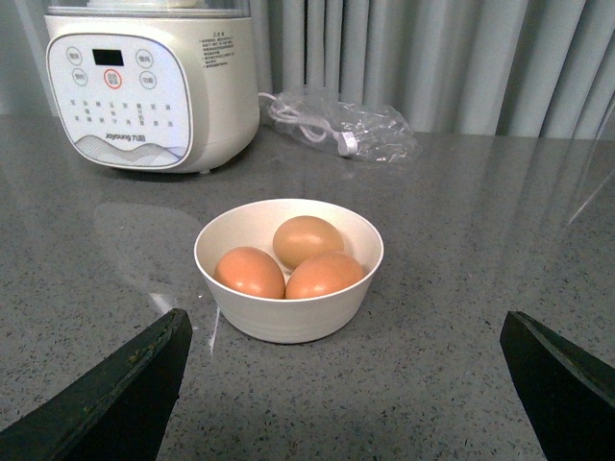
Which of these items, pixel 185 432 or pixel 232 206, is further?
pixel 232 206

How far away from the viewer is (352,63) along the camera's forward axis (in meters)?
0.596

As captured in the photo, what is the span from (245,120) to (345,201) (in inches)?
6.58

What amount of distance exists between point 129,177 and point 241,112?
15.2 centimetres

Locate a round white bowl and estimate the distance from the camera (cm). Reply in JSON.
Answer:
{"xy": [287, 312], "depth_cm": 20.1}

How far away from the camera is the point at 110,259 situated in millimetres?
305

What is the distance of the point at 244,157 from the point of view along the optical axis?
0.511m

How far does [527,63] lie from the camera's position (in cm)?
59.7

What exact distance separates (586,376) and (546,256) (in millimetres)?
288

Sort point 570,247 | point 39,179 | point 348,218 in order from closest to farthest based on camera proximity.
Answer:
point 348,218 → point 570,247 → point 39,179

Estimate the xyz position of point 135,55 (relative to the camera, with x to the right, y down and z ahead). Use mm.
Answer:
(-161, -169, 355)

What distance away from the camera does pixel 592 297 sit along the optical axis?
0.907 ft

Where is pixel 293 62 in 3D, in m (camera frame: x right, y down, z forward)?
(-0.023, -0.273, 0.602)

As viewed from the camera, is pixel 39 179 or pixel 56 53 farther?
pixel 39 179

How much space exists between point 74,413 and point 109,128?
398 millimetres

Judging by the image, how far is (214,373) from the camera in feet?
0.702

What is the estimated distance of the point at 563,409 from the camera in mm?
79

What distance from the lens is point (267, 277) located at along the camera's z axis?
228 mm
